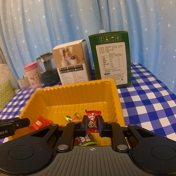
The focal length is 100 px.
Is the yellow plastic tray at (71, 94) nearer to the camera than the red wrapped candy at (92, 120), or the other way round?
the red wrapped candy
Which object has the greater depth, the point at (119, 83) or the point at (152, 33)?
the point at (152, 33)
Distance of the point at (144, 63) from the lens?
59.1 centimetres
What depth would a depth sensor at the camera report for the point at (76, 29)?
64.1 centimetres
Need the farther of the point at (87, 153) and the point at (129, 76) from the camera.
the point at (129, 76)
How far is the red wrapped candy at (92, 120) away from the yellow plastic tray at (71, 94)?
19.4 centimetres
